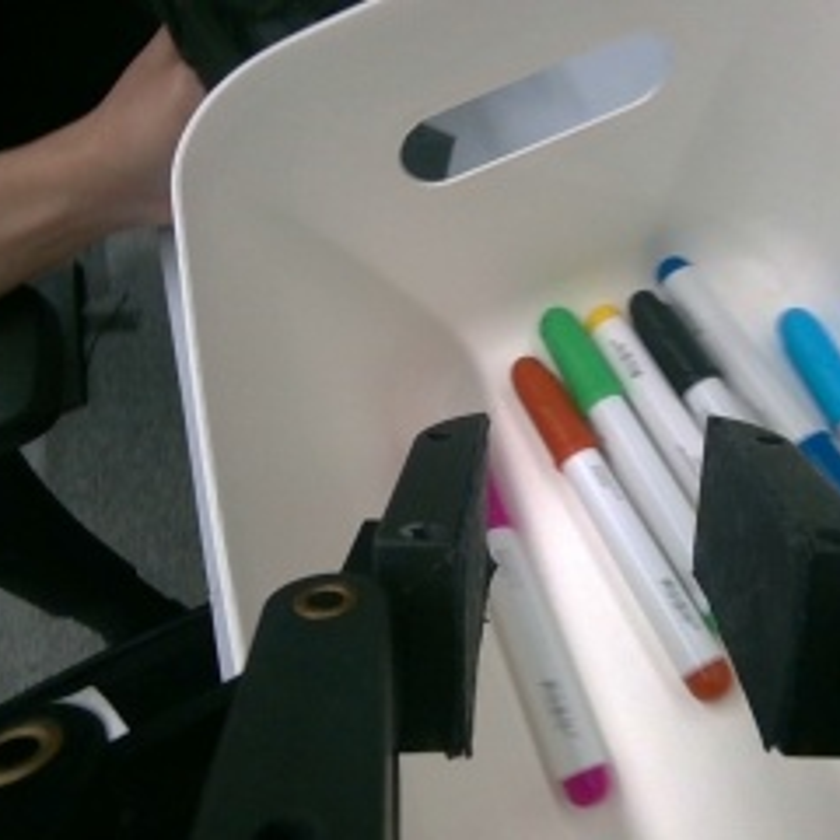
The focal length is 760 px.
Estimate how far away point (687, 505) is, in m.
0.250
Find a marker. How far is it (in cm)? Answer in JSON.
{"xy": [694, 649], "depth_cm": 23.0}
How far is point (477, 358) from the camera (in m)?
0.297
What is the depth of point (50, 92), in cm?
36.7
